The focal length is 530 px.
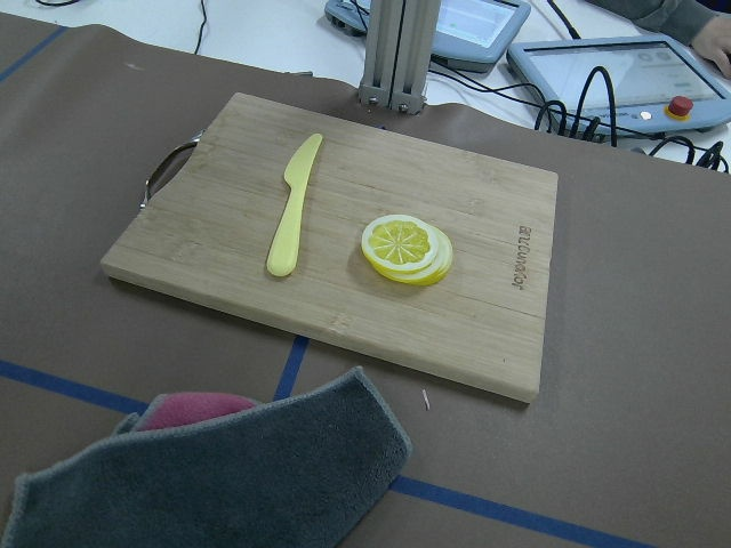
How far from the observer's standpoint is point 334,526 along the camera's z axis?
0.301m

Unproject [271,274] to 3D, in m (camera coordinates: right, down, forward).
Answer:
(-0.072, 0.002, 0.397)

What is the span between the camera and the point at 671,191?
0.521m

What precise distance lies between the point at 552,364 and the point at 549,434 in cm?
5.4

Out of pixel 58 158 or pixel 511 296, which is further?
pixel 58 158

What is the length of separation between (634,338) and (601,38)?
0.647 m

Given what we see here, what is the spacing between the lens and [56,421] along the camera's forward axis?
0.332 meters

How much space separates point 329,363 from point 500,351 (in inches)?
4.77

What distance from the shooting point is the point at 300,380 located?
364 mm

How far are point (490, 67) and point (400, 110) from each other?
1.099 ft

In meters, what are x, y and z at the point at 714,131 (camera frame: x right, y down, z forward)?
(0.502, -0.203, 0.759)

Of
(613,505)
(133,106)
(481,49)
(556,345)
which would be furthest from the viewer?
(481,49)

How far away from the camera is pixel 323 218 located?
17.15 inches

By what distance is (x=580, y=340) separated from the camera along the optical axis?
0.402 meters

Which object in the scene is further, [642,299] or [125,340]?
[642,299]

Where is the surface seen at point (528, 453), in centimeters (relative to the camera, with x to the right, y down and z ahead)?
(10.5, 11.9, 34.5)

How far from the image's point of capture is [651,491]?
1.103 ft

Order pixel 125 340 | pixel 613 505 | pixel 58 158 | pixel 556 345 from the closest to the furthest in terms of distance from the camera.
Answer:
1. pixel 613 505
2. pixel 125 340
3. pixel 556 345
4. pixel 58 158

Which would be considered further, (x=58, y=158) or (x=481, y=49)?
(x=481, y=49)

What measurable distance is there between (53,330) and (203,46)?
58.3cm

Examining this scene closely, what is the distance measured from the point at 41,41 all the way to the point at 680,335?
702 millimetres

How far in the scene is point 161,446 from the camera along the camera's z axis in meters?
0.314

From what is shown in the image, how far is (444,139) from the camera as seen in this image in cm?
53.4
